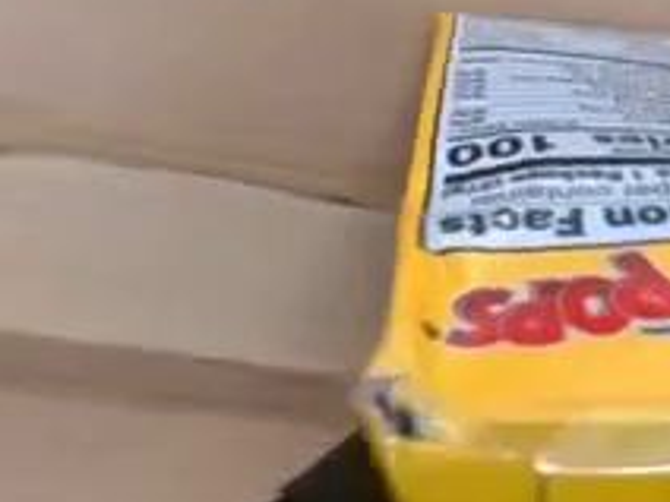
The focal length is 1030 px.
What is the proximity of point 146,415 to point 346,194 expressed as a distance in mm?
61

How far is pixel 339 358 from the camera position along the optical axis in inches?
7.96

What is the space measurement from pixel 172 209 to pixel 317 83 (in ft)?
0.12

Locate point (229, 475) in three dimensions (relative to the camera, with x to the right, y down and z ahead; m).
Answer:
(-0.020, 0.045, 0.214)

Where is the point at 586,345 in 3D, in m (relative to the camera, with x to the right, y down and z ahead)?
(0.018, 0.007, 0.071)

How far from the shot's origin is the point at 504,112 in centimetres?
11.6

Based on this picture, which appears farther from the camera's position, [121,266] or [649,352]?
[121,266]

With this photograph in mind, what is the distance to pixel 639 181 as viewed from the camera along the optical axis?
0.314 feet

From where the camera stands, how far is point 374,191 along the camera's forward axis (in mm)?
188

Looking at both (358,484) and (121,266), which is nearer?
(358,484)

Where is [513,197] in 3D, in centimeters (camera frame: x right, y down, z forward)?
(1.7, -0.5, 9.4)

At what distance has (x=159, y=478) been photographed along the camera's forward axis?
0.21 metres

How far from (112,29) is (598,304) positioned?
0.12 m

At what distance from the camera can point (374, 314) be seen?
0.20m

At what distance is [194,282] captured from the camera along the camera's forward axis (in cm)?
19.7

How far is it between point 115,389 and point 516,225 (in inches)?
5.31

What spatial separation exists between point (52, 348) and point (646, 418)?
15.7cm

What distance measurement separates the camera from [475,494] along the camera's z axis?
0.07 m

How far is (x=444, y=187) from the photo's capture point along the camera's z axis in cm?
9.7

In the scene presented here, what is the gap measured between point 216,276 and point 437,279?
118mm
